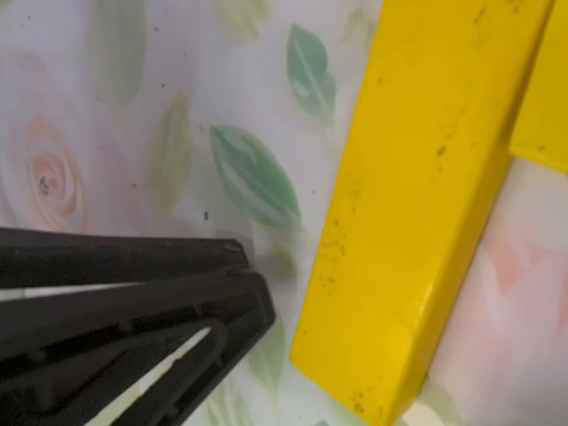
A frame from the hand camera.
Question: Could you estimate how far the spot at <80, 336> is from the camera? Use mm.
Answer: I'd say 118 mm.

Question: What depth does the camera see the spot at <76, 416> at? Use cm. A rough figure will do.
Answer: Somewhere near 14 cm.

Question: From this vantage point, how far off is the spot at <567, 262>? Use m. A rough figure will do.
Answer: Around 0.09 m.

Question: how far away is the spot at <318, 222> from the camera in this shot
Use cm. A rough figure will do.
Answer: Approximately 13 cm.

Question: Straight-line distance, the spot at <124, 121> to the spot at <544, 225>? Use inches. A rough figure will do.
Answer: 5 in

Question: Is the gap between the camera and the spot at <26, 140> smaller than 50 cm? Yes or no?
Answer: Yes.

